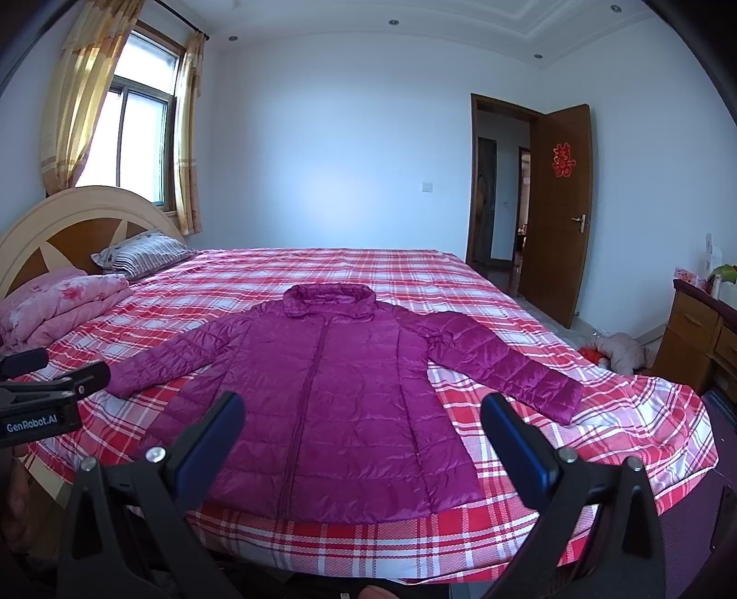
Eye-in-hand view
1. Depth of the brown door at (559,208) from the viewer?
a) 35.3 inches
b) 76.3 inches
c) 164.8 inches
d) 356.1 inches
b) 76.3 inches
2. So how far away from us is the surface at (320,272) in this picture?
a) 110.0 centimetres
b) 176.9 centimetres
a) 110.0 centimetres
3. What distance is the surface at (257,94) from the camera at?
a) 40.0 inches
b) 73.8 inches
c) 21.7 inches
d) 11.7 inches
b) 73.8 inches
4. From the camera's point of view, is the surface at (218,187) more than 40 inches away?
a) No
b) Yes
b) Yes
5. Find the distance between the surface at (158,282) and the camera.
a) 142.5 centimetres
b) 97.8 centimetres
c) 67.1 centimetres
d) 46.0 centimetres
b) 97.8 centimetres
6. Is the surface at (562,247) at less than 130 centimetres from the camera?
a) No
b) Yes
a) No
